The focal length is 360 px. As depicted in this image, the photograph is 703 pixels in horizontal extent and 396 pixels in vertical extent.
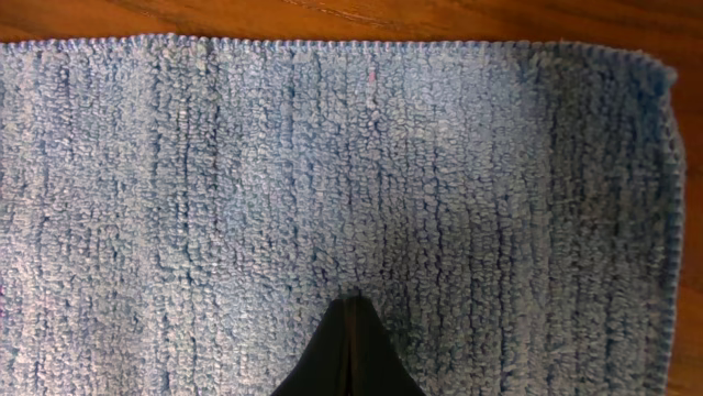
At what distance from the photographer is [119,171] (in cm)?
10.0

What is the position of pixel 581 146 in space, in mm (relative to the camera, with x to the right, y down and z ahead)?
(60, -13, 91)

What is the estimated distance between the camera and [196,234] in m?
0.097

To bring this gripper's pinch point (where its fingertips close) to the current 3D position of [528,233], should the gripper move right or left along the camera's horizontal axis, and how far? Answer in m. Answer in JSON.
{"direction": "right", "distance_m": 0.046}

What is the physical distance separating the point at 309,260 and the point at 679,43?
11.1cm

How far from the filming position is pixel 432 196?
92 mm

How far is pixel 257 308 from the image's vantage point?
9.6cm

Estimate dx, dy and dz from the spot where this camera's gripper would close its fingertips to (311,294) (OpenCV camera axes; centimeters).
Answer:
(-1.0, -0.9, 0.0)

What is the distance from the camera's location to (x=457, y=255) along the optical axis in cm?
9.1

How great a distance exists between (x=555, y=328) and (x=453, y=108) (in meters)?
0.062

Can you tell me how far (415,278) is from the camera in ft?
0.303

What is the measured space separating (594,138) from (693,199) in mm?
31

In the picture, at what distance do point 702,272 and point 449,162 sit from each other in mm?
71

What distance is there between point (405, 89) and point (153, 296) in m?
0.088

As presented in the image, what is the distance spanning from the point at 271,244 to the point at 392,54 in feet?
0.195

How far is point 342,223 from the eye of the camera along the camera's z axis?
0.306 feet

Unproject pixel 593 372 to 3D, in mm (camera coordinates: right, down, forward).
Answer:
(63, 45, 90)

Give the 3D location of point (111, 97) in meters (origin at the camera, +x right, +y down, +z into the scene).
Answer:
(-0.067, -0.028, 0.100)

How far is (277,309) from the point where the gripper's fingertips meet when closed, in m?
0.019

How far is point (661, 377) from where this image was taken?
0.090 m

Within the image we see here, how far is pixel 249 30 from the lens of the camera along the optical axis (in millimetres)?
99
